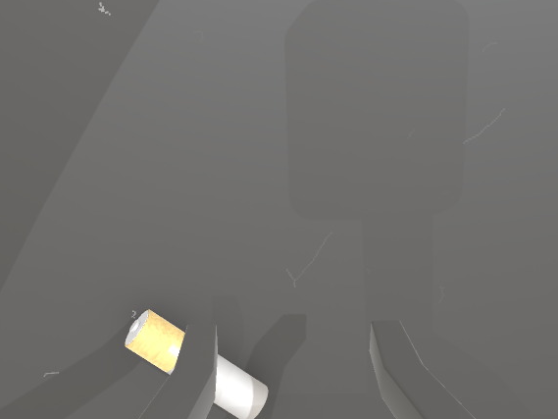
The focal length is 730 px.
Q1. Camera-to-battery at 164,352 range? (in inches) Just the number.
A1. 9.2

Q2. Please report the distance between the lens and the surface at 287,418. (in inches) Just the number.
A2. 10.3

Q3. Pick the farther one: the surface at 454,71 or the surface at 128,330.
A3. surface at 128,330

